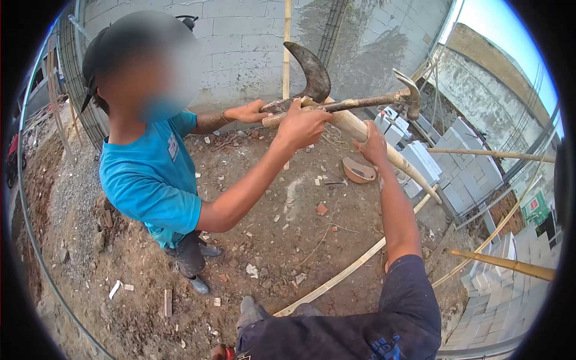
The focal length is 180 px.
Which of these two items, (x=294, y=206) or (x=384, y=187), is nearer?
(x=384, y=187)

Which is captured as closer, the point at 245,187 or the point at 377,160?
the point at 245,187

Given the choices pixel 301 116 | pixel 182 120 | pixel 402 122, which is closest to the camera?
pixel 301 116

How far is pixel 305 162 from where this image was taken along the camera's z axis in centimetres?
198.0

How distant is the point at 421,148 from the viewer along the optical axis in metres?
2.04

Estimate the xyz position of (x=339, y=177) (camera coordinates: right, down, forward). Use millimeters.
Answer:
(560, -60, 1903)

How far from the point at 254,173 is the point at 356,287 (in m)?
1.49

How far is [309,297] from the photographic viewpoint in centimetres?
119.4

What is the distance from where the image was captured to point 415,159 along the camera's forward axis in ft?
6.53

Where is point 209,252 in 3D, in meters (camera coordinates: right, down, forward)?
(-0.579, 0.514, 1.230)

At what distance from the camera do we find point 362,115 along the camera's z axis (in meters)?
2.77

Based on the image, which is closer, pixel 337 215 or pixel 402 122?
pixel 337 215

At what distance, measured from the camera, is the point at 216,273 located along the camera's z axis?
1.24 meters

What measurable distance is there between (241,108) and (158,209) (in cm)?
34.9

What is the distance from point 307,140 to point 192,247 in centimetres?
69.7

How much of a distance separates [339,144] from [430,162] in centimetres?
134.3

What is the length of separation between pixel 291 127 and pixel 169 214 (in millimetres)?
297

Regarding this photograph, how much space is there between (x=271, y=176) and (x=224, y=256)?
120.0cm

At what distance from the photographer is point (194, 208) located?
0.34m

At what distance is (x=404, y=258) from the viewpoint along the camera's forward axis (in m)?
0.29

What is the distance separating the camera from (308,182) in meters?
1.83

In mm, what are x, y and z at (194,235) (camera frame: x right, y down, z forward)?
(-402, 226, 711)

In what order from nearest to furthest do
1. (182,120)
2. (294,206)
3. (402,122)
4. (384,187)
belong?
(384,187) < (182,120) < (294,206) < (402,122)
